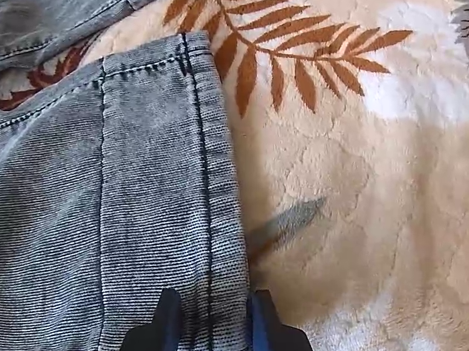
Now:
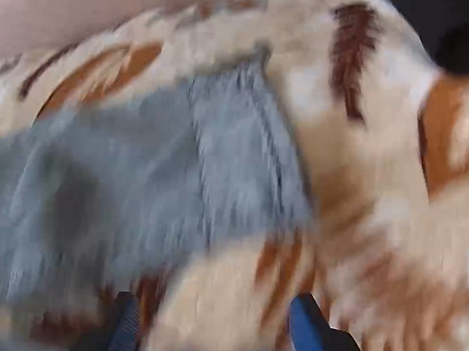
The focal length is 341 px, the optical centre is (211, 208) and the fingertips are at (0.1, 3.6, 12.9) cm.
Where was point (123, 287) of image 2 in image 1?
[51, 60]
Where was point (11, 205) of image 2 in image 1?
out of view
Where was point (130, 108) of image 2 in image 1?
out of view
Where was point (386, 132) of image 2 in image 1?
out of view
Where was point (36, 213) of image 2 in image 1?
out of view
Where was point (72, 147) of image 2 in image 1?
out of view
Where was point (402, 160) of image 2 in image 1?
out of view
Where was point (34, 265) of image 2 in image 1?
out of view
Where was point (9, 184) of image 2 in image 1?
out of view
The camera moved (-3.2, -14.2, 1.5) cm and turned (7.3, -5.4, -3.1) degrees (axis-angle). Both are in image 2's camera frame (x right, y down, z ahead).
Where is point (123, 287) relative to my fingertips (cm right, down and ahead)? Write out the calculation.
In image 1: (51, 60)
Lens distortion: too large to triangulate
Depth by eye ~ 22.4 cm
Right of the camera ~ -6.0 cm
Down from the camera ~ 5.4 cm
Offset = (right, down, depth) - fingertips = (-6.0, 5.4, 22.4) - (0.1, 3.6, 12.9) = (-6.1, 1.8, 9.5) cm
Between the fingers? no
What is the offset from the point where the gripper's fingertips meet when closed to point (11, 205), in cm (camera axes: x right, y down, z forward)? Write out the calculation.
In image 1: out of view, so can't triangulate
Depth by eye ~ 27.1 cm
Right of the camera ~ -18.1 cm
Down from the camera ~ -0.3 cm
Offset = (right, down, depth) - fingertips = (-18.1, -0.3, 27.1) - (0.1, 3.6, 12.9) = (-18.2, -3.9, 14.2) cm
Between the fingers? no
